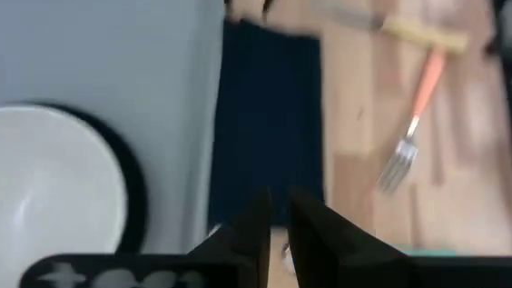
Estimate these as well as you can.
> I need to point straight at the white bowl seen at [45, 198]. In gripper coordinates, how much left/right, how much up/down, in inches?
Left 7.8 inches; down 3.0 inches.
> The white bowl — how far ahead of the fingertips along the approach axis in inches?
Approx. 5.2 inches.
